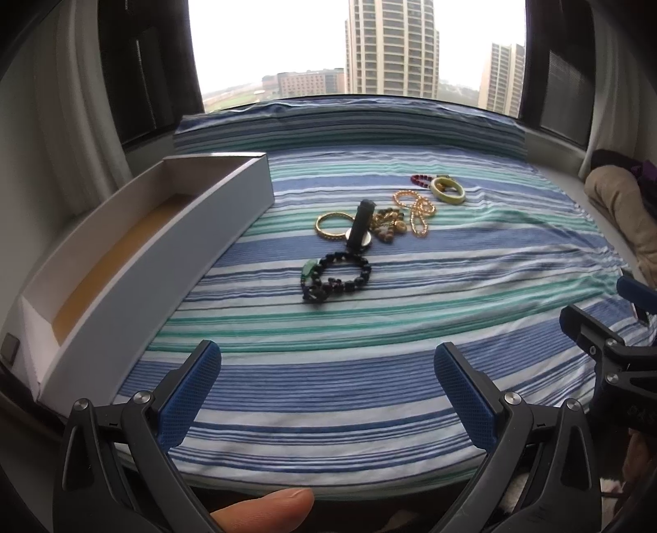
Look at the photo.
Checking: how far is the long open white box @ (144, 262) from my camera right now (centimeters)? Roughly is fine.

23 cm.

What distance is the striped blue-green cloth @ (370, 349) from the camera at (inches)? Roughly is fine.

10 in.

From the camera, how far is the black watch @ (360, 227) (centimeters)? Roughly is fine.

32 cm.

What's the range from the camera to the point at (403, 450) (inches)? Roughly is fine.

7 in.

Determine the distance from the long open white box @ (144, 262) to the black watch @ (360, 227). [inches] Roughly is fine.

11 in.

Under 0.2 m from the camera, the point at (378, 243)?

No.

